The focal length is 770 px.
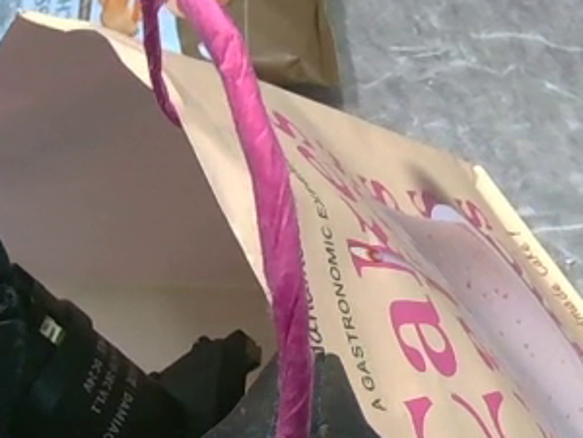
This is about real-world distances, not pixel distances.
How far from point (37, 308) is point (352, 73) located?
38.9 centimetres

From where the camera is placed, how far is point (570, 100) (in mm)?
478

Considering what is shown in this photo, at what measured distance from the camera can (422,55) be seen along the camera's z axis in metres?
0.516

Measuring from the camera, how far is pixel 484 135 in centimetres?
48.2

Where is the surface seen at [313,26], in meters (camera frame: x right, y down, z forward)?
(0.015, -0.126, 0.513)

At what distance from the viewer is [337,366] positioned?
13.2cm

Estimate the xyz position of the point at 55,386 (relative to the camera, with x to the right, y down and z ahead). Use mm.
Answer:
(-49, 35, 160)

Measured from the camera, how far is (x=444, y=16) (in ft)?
1.726

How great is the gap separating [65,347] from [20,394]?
0.056ft

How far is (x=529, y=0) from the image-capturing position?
0.516m

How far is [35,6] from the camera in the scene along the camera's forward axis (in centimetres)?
57.9

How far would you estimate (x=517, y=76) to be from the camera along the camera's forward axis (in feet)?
1.620

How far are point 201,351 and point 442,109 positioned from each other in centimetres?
32.8

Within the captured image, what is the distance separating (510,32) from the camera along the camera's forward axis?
509 millimetres

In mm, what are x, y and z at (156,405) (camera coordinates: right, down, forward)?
(-32, 44, 181)
